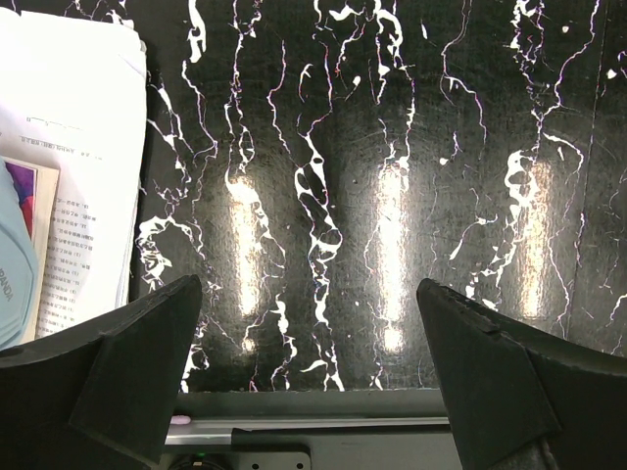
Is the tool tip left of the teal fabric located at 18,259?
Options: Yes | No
No
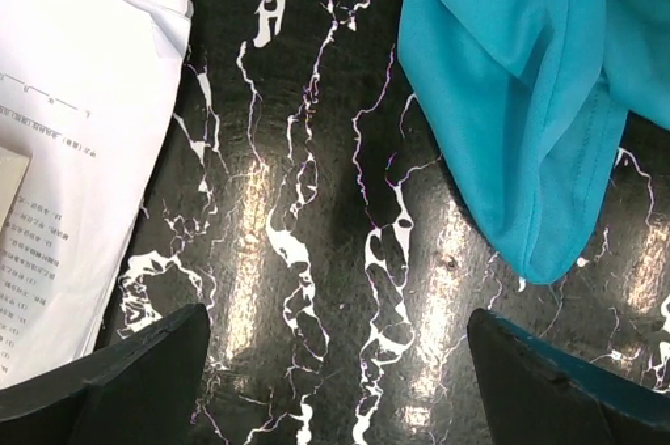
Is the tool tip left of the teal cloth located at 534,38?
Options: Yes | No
Yes
